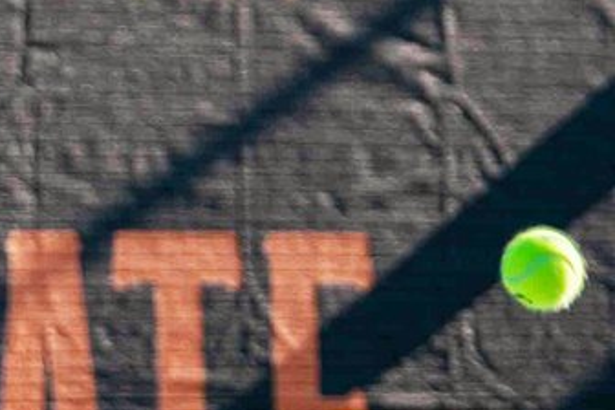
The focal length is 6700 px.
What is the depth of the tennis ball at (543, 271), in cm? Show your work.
Endpoints: (498, 270), (587, 270)
Actual span: about 16.6 cm
Span in pixels = 587 - 498 = 89 px
Depth = focal length * actual span / span in pixels = 6700 * 16.6 / 89 = 1249.7 cm
